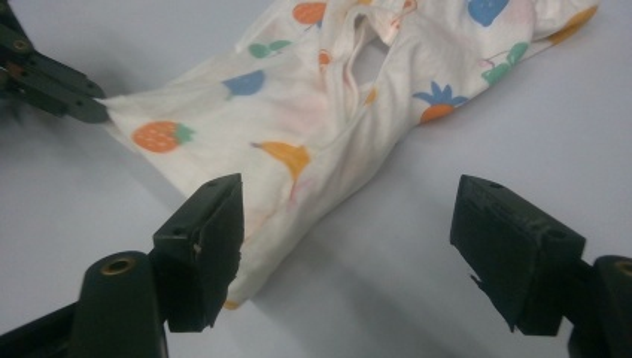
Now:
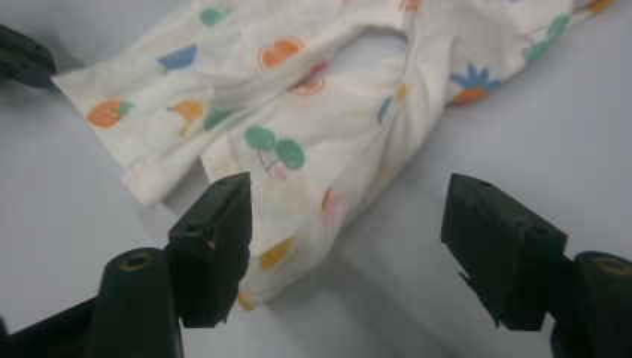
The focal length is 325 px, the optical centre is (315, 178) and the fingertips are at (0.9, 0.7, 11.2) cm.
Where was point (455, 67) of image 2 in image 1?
[420, 85]
